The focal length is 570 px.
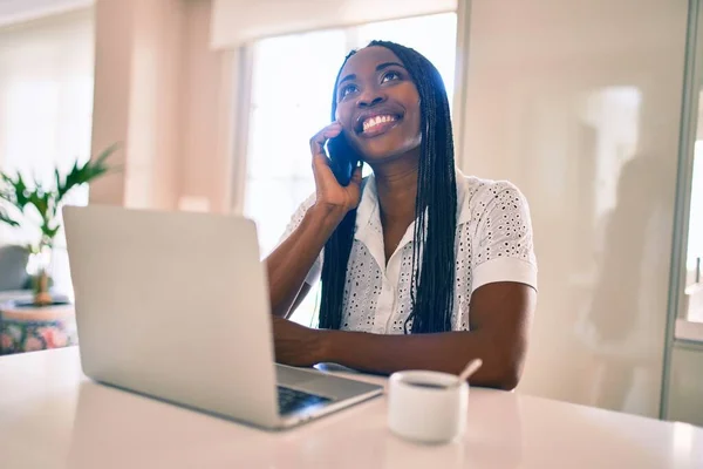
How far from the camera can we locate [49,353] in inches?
38.2

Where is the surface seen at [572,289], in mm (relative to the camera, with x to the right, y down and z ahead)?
(831, 205, 2127)

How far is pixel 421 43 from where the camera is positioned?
2.89 m

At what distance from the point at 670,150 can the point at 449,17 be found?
4.25 feet

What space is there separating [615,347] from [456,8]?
1583mm

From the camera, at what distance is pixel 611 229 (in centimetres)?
206

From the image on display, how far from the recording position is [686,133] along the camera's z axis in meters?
1.93

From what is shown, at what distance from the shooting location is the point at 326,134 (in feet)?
4.73

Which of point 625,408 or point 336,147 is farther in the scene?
point 625,408

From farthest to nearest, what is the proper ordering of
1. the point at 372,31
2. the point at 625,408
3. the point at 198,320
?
the point at 372,31 → the point at 625,408 → the point at 198,320

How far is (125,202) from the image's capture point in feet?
11.1

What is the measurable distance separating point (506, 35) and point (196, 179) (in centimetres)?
216

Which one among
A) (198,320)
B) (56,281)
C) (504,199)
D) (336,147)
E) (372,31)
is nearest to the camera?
(198,320)

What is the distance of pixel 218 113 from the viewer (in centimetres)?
352

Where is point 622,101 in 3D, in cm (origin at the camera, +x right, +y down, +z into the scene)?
(98, -48, 205)

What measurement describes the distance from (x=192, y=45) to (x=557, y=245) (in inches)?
103

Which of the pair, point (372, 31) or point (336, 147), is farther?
point (372, 31)

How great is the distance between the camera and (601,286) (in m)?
2.06

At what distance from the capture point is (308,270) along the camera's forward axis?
1.28 meters

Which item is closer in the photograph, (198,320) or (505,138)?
(198,320)

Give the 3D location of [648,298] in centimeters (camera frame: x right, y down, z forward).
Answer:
(104, 22, 198)

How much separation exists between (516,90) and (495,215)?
1278mm

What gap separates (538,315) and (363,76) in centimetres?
129
